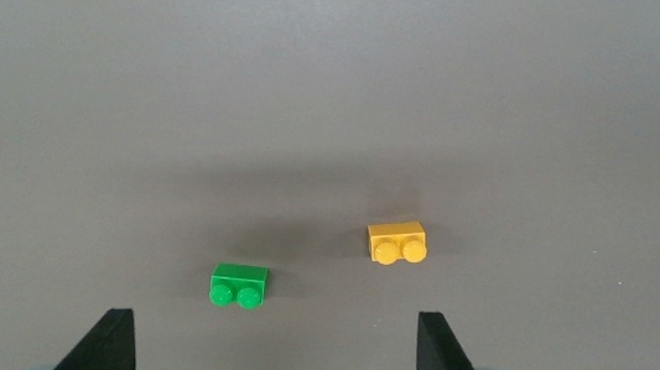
Operator: After a quarter turn clockwise, is the green two-stud brick seen at <239, 286> below or above the yellow block seen at <396, 243>?
Robot: above
Operator: If some code reports x(the green two-stud brick seen at <239, 286>) < x(the yellow block seen at <396, 243>) for this photo, which way across the image, right or left, does its x-axis run?
Robot: right
